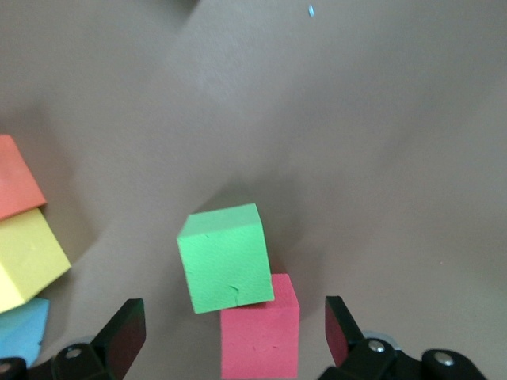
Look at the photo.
**Question:** Suppose the picture is drawn on a screen starting at its bottom row. Which shows up first, the red block near (21, 195) or the yellow block near (34, 260)?
(A) the red block
(B) the yellow block
**Answer:** B

**Question:** With the camera's leftward direction counted as positive, is the sideways correction the gripper needs to line up with the light blue block near (21, 324) positive or negative?
(A) negative
(B) positive
**Answer:** B

